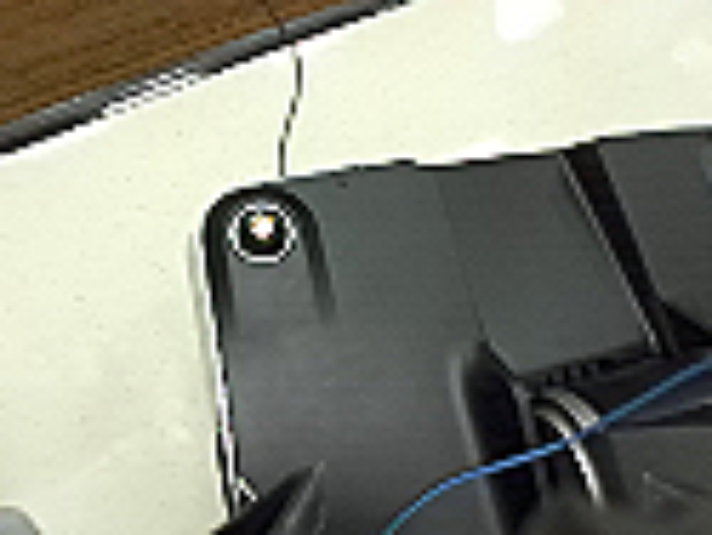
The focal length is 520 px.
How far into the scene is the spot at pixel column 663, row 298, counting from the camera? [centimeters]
49.0
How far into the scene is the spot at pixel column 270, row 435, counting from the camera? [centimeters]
41.6
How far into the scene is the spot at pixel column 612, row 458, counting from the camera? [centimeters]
32.7
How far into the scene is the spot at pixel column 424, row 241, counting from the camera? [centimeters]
47.3
